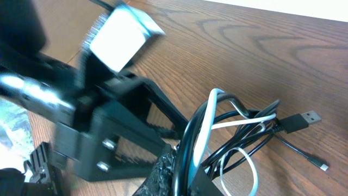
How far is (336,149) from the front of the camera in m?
0.275

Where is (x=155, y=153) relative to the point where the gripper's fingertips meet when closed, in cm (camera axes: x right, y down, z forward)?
(-1.2, 0.8, 3.8)

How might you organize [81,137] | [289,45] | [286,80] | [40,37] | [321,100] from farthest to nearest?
[289,45]
[286,80]
[321,100]
[40,37]
[81,137]

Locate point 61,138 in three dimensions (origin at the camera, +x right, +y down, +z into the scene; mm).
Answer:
(-79, 29, 124)

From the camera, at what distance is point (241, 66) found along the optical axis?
42.3 centimetres

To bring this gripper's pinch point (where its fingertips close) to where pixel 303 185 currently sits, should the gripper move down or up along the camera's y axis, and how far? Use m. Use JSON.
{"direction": "down", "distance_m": 0.102}

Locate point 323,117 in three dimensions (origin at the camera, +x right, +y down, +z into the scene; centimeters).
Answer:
(26.2, 3.6, 30.2)

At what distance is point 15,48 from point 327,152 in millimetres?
412

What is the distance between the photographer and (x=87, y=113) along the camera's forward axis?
0.129 meters

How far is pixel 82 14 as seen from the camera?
2.599 feet

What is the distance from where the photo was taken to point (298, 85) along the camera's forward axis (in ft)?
1.135

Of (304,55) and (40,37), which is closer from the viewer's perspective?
(40,37)

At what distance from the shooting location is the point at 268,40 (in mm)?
428

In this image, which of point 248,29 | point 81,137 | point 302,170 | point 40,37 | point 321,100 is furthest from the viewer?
point 248,29

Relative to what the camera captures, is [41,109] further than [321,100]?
No

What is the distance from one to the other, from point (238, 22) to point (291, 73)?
21.7 cm

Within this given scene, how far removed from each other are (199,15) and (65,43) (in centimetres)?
62.4

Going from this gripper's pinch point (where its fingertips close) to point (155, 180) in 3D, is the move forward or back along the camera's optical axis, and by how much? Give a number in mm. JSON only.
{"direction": "back", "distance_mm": 30}

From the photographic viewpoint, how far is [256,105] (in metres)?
0.363

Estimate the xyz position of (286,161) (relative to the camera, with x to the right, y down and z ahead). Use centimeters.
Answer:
(19.2, 10.9, 29.5)

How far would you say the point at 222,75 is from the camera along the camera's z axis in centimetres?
43.6

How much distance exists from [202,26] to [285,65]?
0.914 feet

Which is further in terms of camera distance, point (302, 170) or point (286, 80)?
point (286, 80)

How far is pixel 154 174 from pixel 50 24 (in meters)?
0.909

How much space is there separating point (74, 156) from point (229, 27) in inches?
19.76

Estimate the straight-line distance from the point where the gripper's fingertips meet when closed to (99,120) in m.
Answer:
0.057

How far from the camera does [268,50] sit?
16.25 inches
